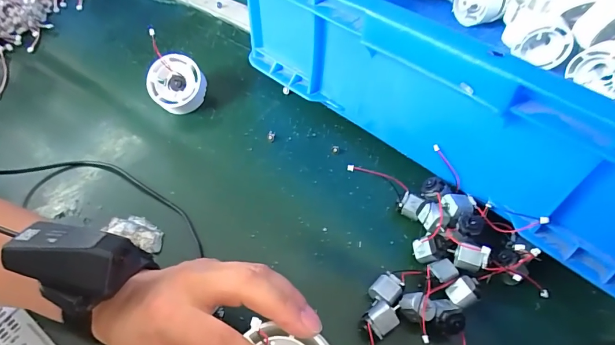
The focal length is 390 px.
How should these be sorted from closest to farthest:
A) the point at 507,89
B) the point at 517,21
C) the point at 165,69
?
the point at 507,89, the point at 165,69, the point at 517,21

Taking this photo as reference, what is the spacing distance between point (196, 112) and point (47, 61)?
223mm

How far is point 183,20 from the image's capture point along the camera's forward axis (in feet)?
1.62

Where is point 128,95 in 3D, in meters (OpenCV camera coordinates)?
(-0.198, -0.085, 0.419)

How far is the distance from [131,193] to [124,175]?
0.02m

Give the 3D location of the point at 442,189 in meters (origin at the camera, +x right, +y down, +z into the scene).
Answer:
(0.106, 0.013, 0.310)

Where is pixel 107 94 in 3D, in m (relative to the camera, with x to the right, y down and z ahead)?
(-0.225, -0.088, 0.426)

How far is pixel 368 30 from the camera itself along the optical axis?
276 mm

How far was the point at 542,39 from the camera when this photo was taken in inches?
16.26

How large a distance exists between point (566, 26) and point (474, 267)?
0.909ft

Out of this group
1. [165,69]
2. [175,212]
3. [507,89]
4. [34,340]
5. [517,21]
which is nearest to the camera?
[507,89]

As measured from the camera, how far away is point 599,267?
0.877 ft

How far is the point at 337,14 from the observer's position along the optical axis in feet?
0.96

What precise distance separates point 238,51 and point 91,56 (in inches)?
7.25

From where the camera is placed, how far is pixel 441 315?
0.26m

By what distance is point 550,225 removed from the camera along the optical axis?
278mm

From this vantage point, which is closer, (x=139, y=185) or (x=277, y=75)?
(x=139, y=185)

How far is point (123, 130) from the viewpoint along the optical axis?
1.257ft

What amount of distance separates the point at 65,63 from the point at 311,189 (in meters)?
0.35

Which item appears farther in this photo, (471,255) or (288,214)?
(288,214)

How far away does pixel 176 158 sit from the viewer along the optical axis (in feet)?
1.20

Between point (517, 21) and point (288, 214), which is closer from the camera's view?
point (288, 214)

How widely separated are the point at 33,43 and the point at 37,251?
386mm
